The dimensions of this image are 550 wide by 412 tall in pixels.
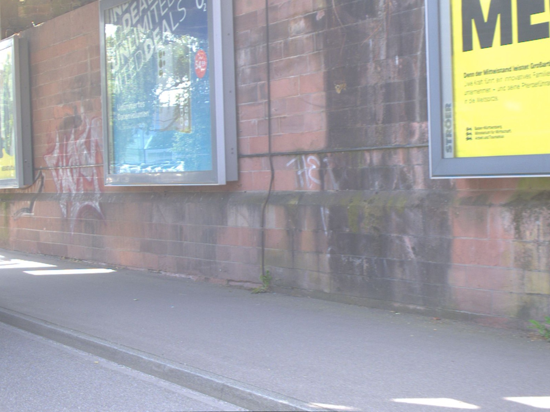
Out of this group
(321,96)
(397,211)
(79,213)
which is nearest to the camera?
(397,211)

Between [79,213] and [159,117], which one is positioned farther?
[79,213]

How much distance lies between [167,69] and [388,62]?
15.6 feet

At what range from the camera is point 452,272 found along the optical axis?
1085 centimetres

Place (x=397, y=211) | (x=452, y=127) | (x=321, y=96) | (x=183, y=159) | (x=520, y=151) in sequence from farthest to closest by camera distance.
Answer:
1. (x=183, y=159)
2. (x=321, y=96)
3. (x=397, y=211)
4. (x=452, y=127)
5. (x=520, y=151)

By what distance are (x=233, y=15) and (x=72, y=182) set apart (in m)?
6.29

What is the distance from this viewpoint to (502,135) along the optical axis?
32.6 ft

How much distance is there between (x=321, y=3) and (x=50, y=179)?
940cm

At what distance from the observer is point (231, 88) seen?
14.7 metres

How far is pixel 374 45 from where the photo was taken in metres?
11.9

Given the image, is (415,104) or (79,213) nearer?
(415,104)

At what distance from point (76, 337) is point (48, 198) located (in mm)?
10271

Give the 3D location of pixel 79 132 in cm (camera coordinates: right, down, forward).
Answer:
(-322, -121, 1931)

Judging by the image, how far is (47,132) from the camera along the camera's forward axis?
20909mm

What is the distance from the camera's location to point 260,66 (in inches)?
552

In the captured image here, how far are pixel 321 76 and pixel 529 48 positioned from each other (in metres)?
3.53

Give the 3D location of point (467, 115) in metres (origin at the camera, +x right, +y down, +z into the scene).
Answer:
(1.68, -0.79, 10.29)

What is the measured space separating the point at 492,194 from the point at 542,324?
131 centimetres

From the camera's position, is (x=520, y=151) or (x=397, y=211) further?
(x=397, y=211)

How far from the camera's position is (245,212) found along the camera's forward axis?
563 inches

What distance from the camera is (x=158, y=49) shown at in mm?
15891

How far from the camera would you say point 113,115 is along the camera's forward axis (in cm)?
1738

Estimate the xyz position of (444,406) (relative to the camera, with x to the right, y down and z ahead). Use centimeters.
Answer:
(105, 124, 733)
